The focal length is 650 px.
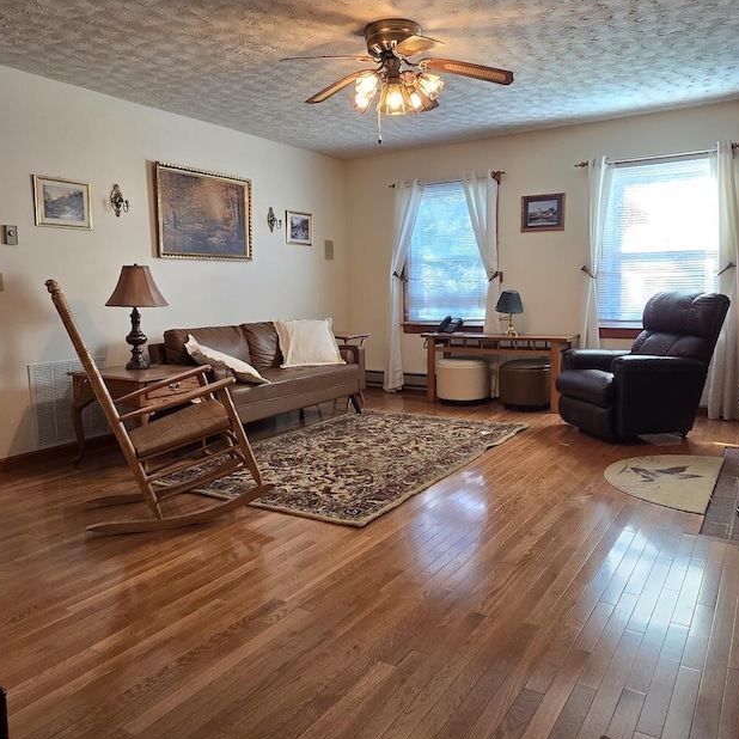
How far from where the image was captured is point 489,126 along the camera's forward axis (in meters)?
5.51

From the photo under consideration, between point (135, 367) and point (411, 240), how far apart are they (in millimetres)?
3230

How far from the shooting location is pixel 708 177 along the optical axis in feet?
16.5

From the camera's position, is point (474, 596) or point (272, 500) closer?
point (474, 596)

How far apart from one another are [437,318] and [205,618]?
15.3ft

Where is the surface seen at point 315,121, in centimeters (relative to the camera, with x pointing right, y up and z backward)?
(-43, 198, -519)

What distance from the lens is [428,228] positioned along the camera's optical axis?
6372 millimetres

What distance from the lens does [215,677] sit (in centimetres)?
181

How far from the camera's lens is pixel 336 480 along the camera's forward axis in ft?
11.7

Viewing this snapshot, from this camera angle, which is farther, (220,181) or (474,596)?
(220,181)

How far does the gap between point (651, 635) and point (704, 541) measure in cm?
90

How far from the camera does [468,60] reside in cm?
387

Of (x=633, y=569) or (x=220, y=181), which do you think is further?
(x=220, y=181)

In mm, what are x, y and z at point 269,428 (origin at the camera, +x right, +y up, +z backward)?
(-761, -452, -4961)

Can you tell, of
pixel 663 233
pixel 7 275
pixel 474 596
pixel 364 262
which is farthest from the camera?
pixel 364 262

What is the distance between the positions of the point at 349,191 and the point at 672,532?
16.5 feet

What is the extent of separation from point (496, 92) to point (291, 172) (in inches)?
89.7

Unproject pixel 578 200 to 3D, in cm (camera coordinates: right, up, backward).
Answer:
(181, 147, -562)

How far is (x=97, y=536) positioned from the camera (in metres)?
2.88

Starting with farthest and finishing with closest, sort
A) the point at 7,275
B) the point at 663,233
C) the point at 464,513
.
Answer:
the point at 663,233 → the point at 7,275 → the point at 464,513

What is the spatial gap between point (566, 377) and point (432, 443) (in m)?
1.12

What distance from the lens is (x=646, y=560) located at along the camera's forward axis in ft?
8.24

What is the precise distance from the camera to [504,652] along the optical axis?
1.91 metres
